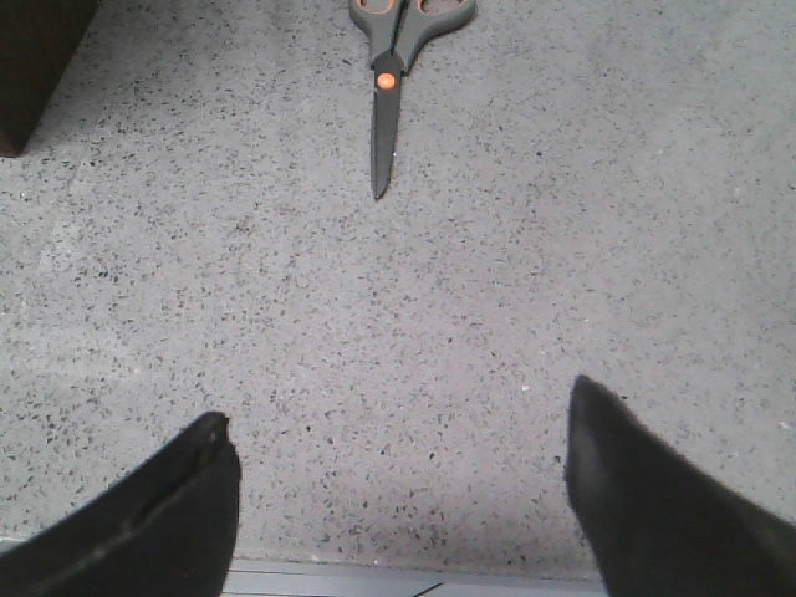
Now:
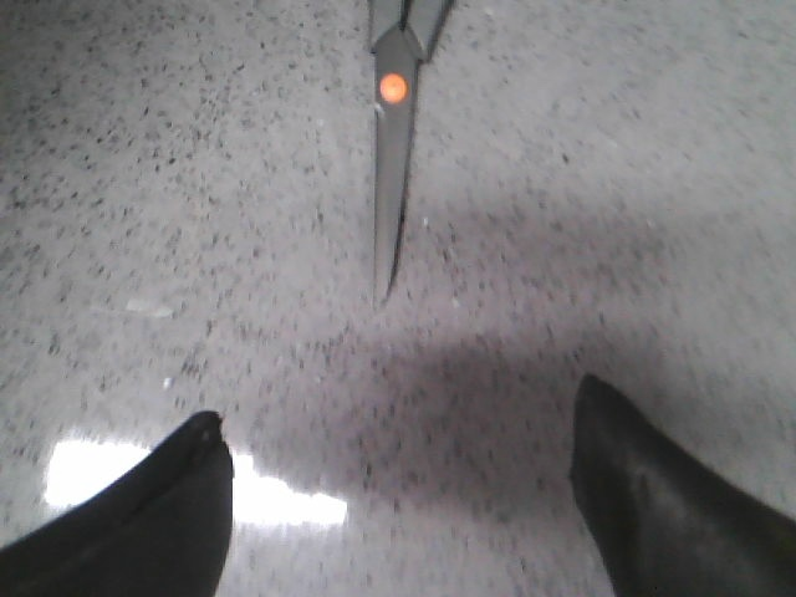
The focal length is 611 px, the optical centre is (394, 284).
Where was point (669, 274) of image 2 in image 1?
[578, 191]
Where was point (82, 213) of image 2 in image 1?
[169, 139]
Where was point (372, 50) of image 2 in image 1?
[371, 66]
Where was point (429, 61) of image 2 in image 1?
[408, 75]
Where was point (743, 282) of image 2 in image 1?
[628, 197]
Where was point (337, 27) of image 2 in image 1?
[348, 56]
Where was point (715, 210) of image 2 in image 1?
[603, 159]
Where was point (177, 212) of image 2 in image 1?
[237, 141]
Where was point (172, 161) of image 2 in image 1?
[235, 114]
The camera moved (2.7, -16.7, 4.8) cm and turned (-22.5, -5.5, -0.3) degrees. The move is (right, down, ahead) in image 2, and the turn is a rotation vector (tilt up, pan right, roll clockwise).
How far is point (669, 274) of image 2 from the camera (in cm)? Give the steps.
Match in image 1: (578, 191)
Lens distortion: small
Corrected for the turn = (578, 191) rotated by (22.5, 5.5, 0.3) degrees = (681, -94)
Parallax in y = -94 - 274 = -368 px
Pixels from centre = -94 - 284 = -378 px
Depth = (focal length * move down - pixels from centre * move ahead) / parallax = (611 * (-16.7) - (-378) * 4.8) / (-368) = (-10203.7 - (-1814.4)) / (-368) = -8389.3 / (-368) = 22.8 cm
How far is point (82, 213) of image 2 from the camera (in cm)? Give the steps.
Match in image 1: (169, 139)
Lens distortion: small
Corrected for the turn = (169, 139) rotated by (22.5, 5.5, 0.3) degrees = (199, -148)
Parallax in y = -148 - 213 = -361 px
Pixels from centre = -148 - 284 = -432 px
Depth = (focal length * move down - pixels from centre * move ahead) / parallax = (611 * (-16.7) - (-432) * 4.8) / (-361) = (-10203.7 - (-2073.6)) / (-361) = -8130.1 / (-361) = 22.5 cm
